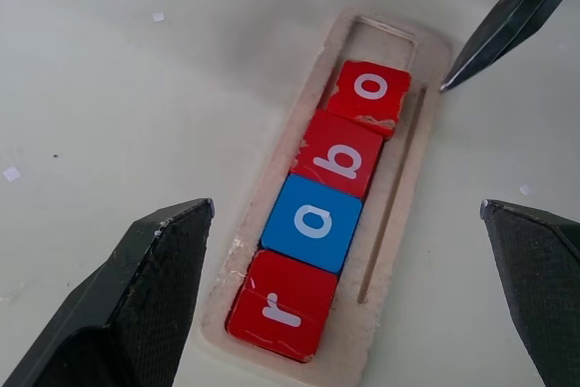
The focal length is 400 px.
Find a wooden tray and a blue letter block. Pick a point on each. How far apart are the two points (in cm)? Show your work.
Wooden tray: pixel (359, 35), depth ≈ 19.3 cm
Blue letter block: pixel (313, 218), depth ≈ 14.6 cm
Offset in the image plane ≈ 8.9 cm
Depth offset = 19.3 - 14.6 = 4.7 cm
Straight-line distance = sqrt(offset in the image plane^2 + depth offset^2) = sqrt(8.9^2 + 4.7^2) = 10.1 cm
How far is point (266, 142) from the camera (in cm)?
16.8
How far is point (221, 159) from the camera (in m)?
0.16
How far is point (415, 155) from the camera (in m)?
0.17
